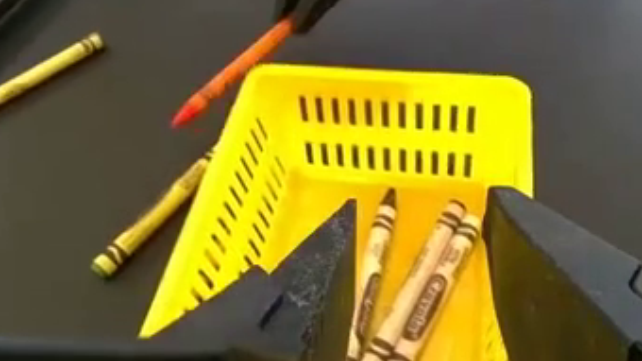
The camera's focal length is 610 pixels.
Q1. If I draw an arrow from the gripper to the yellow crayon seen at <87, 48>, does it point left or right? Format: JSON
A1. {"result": "left"}

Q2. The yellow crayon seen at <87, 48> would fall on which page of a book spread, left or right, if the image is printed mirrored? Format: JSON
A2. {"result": "right"}

